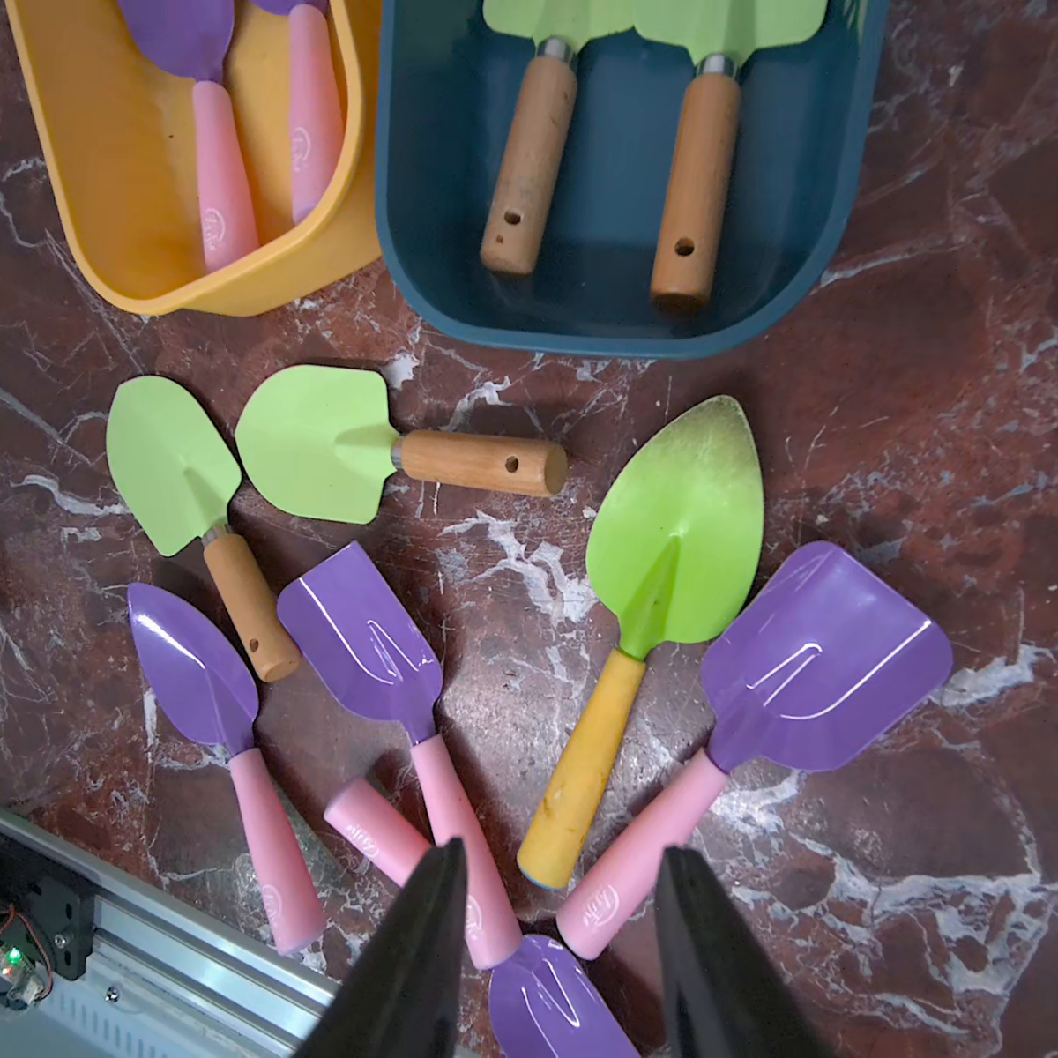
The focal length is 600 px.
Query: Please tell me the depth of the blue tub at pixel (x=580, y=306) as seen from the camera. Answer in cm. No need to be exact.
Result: 26 cm
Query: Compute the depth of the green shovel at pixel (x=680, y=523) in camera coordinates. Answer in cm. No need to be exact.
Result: 26 cm
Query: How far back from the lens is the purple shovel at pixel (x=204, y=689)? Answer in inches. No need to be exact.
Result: 14 in
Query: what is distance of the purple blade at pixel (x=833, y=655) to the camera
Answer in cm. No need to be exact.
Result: 24 cm
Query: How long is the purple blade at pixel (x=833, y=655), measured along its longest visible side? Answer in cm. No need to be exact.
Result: 10 cm
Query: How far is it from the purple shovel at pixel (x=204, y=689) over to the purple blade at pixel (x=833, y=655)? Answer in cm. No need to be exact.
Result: 34 cm
